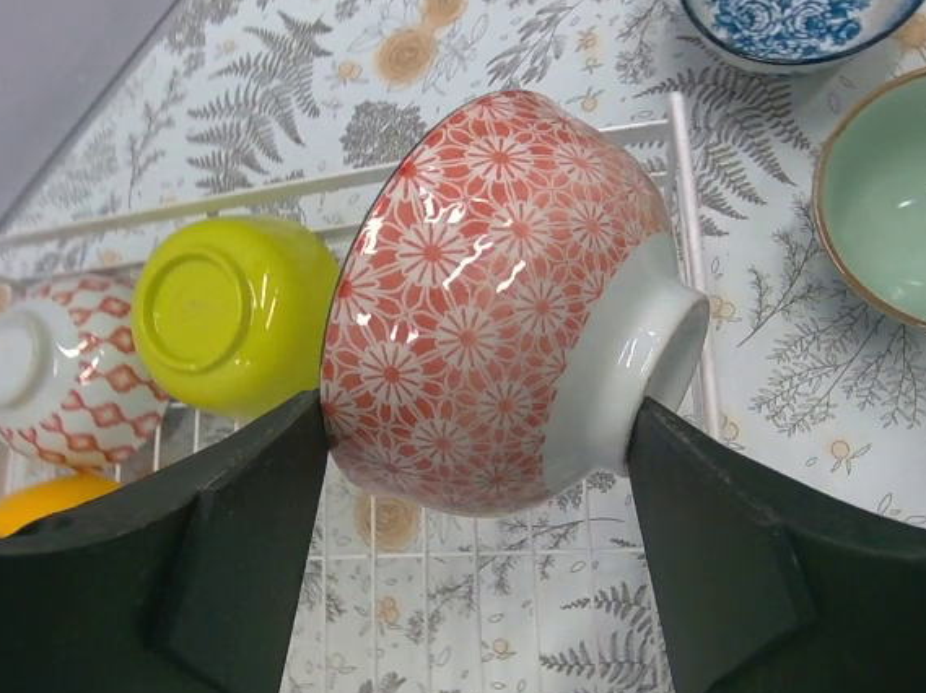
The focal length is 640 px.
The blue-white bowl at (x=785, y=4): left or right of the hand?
Right
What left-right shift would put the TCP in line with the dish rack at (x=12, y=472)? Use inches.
12.3 in to the left
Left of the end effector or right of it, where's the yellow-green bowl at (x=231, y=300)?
Left
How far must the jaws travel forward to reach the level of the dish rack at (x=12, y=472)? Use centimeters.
11.3 cm
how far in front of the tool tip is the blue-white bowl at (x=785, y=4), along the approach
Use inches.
11.0 in
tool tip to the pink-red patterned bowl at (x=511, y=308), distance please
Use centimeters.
3.5 cm
